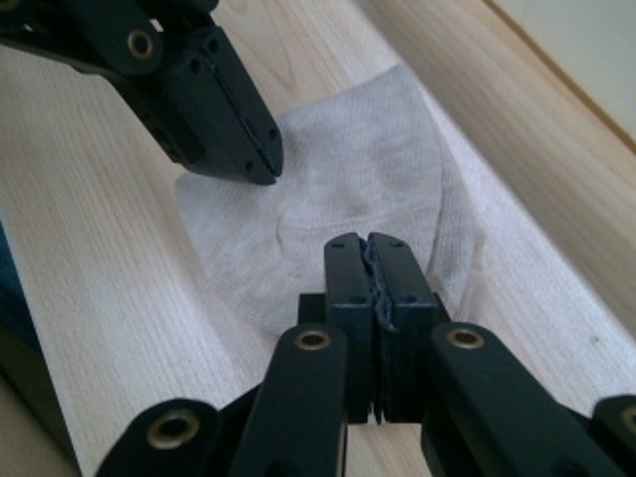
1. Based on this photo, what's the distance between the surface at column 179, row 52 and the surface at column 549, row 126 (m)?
I get 0.131 meters.
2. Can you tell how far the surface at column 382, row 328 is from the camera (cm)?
About 6.3 centimeters from the camera.
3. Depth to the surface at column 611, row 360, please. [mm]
129 millimeters, roughly.
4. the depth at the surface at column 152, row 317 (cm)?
15.0 centimeters or so.
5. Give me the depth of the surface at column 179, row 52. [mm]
Depth: 88 millimeters.
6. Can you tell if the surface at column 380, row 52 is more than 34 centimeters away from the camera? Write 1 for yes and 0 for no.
0
